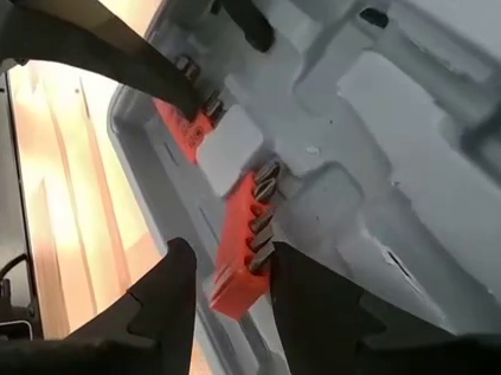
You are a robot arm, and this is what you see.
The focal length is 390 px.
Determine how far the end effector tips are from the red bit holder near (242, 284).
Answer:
roughly 0.01 m
